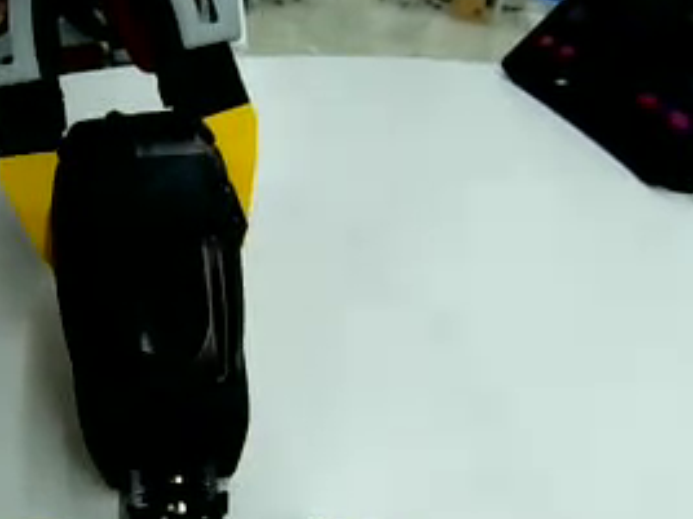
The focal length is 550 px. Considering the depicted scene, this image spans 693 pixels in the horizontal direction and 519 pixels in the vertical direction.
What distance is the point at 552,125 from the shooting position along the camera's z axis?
1.344 feet

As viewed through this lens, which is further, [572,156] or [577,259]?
[572,156]

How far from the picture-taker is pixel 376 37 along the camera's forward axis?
10.173 ft

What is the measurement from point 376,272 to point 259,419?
0.293ft

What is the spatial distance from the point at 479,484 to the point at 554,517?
0.094 feet

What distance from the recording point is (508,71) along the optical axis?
48.9 centimetres

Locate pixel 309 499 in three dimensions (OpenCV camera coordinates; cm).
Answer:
(-0.8, 6.8, 14.6)

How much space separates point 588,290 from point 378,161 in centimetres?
13.8

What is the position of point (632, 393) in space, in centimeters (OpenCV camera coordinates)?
(11.9, 5.2, 19.6)

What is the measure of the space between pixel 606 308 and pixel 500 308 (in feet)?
0.193

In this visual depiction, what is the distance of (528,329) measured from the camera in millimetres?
218

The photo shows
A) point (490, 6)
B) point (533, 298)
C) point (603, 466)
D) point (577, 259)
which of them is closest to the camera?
point (603, 466)

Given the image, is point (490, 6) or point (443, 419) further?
point (490, 6)

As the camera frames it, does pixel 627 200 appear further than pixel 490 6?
No

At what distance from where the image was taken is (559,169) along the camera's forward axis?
34.5 cm

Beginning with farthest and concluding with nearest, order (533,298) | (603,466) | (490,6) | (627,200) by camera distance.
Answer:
(490,6) → (627,200) → (533,298) → (603,466)

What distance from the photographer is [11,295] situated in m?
0.190

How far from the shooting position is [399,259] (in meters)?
0.242

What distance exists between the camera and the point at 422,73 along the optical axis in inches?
18.33

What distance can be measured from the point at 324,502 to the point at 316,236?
128 millimetres

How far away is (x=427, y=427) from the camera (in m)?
0.173

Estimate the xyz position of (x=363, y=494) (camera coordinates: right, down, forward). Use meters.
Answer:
(0.008, 0.068, 0.150)

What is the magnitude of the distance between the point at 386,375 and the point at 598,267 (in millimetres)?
143
